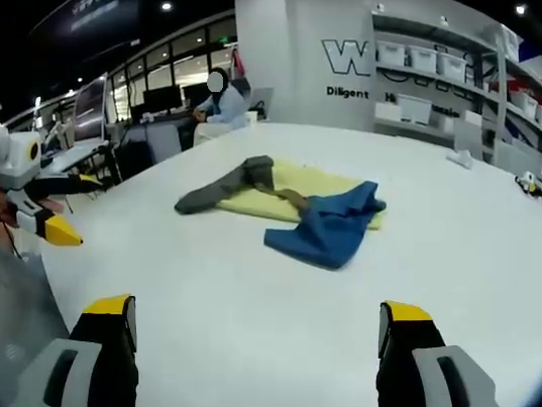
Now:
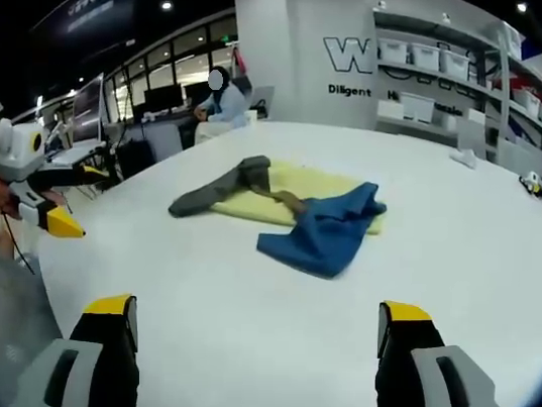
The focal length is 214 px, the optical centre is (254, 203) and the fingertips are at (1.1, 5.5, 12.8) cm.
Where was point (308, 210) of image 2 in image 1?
[311, 207]
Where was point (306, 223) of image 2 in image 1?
[310, 219]
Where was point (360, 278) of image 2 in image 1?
[363, 271]
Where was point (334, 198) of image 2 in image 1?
[336, 196]
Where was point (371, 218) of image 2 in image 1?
[372, 215]
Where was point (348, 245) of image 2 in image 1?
[351, 240]
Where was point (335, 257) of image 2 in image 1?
[339, 250]
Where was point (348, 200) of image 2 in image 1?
[350, 198]
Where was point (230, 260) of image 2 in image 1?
[234, 256]
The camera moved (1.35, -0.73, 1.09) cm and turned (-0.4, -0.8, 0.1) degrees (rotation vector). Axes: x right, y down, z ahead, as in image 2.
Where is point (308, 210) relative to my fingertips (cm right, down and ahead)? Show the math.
Match in image 1: (311, 207)
Lens distortion: small
Corrected for the turn = (311, 207) rotated by (0.4, 0.8, -0.1) degrees = (314, 205)
Shift in x = 314 - 308 = 6 px, too small to triangulate
Depth ≈ 32.2 cm
Right of the camera ≈ 8.3 cm
Down from the camera ≈ 1.0 cm
From the fingertips = (right, down, depth) - fingertips = (8.3, 1.0, 32.2) - (1.1, 5.5, 12.8) = (7.2, -4.5, 19.4) cm
Between the fingers? no
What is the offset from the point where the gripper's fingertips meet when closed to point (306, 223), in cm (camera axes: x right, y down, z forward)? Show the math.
Match in image 1: (310, 219)
Lens distortion: small
Corrected for the turn = (310, 219) rotated by (0.4, 0.8, -0.1) degrees = (313, 217)
Shift in x = 313 - 306 = 7 px, too small to triangulate
Depth ≈ 28.7 cm
Right of the camera = (x - centre x) · depth / focal length = (306 - 254) · 28.7 / 214 = 7.0 cm
Down from the camera = (y - centre y) · depth / focal length = (223 - 203) · 28.7 / 214 = 2.7 cm
From the fingertips = (right, down, depth) - fingertips = (7.0, 2.7, 28.7) - (1.1, 5.5, 12.8) = (5.9, -2.8, 15.9) cm
Between the fingers? no
